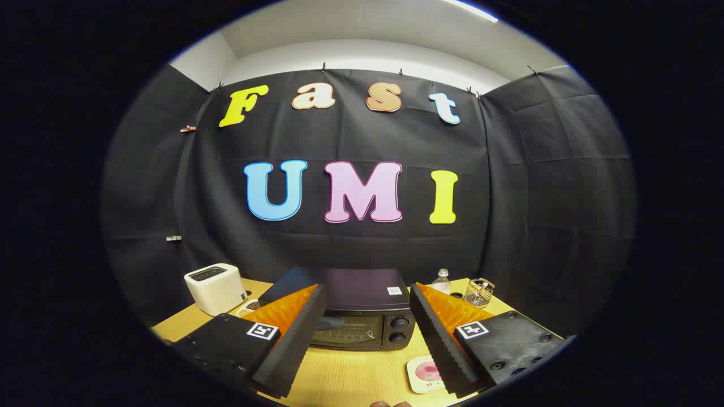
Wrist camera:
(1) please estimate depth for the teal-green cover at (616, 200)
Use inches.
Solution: not in this picture
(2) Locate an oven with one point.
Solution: (362, 316)
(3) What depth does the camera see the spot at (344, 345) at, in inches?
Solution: 12.2 inches
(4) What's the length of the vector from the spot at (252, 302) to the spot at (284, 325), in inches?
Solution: 25.4 inches
